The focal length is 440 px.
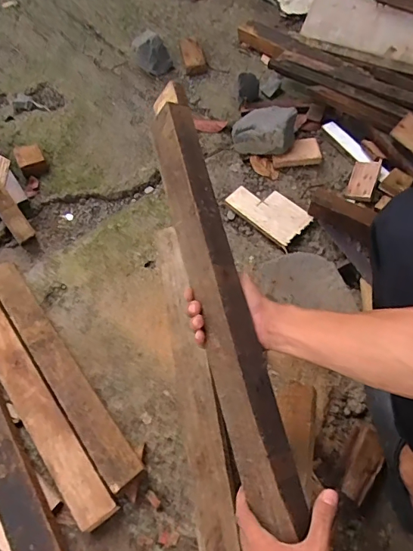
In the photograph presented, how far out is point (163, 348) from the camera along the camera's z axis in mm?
829

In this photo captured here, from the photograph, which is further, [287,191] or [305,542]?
[287,191]

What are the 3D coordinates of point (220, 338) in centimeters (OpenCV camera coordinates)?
(1.6, 7.3, 51.1)

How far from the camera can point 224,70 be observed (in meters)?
1.214

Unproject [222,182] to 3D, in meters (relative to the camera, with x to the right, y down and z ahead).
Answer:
(0.036, -0.215, 1.022)

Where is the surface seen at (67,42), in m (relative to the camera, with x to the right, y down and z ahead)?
(-0.403, -0.676, 1.282)

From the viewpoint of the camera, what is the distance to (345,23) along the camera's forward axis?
3.704 ft

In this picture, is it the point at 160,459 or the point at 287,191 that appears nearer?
the point at 160,459

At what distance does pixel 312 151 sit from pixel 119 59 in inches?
24.55

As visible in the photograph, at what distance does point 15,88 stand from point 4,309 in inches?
28.00

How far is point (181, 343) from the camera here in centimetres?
77.5

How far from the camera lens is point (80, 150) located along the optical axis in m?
1.111

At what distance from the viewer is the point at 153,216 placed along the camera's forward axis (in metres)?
0.983

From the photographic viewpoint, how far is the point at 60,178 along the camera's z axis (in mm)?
1065

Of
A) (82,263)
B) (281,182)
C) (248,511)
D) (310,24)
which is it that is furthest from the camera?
(310,24)

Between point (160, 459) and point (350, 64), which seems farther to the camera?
point (350, 64)

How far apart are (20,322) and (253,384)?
51.9 centimetres

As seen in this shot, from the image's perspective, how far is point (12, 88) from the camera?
3.998 ft

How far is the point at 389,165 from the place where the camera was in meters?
1.017

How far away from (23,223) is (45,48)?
0.646 meters

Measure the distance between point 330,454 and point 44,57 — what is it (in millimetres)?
1255

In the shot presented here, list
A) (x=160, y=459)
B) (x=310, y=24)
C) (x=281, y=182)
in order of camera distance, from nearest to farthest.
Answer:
(x=160, y=459) < (x=281, y=182) < (x=310, y=24)

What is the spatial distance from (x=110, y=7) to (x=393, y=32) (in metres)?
0.824
